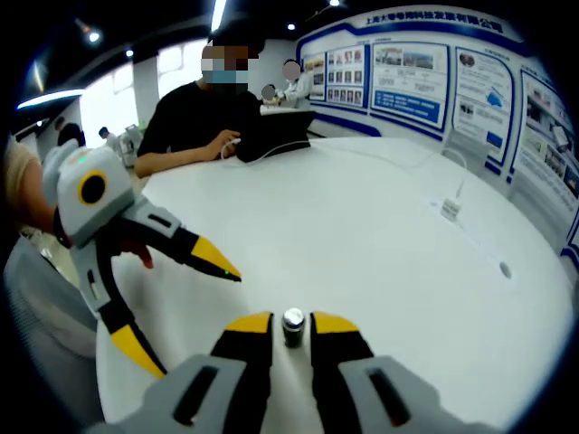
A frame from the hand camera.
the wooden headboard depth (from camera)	not in this picture
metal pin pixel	(293, 322)
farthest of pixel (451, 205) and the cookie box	not in view
